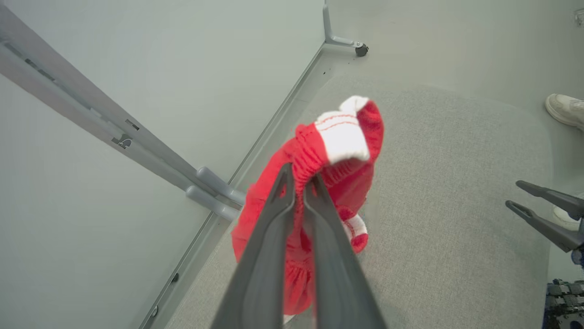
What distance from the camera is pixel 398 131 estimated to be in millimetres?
475

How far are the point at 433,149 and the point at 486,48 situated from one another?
1087 millimetres

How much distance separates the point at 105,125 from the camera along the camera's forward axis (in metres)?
0.433

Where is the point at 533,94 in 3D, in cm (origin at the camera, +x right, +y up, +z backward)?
(103.5, 27.0, -89.6)

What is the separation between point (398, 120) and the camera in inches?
19.33

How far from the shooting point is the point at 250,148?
89.2cm

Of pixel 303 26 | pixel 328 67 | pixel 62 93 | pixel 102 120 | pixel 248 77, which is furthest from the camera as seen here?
pixel 328 67

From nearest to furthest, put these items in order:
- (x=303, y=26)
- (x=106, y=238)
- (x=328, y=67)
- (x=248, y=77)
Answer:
(x=106, y=238), (x=248, y=77), (x=303, y=26), (x=328, y=67)

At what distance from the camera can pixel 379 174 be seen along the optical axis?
429 mm

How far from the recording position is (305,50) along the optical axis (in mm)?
1025

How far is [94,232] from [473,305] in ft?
2.357

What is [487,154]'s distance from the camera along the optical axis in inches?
16.47

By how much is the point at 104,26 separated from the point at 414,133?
0.632 metres

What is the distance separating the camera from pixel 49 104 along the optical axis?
34.7cm

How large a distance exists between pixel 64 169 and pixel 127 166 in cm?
11.5

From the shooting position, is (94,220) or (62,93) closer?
(62,93)

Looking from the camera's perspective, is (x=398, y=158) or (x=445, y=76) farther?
(x=445, y=76)

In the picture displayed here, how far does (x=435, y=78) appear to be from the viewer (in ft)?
3.394

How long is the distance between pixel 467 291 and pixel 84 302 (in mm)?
782

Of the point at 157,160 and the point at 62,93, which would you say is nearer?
the point at 62,93

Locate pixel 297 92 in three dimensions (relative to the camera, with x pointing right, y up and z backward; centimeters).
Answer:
(2.7, 30.8, -106.3)

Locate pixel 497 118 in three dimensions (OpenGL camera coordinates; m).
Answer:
(0.441, 0.084, -0.459)

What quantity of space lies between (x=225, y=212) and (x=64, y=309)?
439 mm
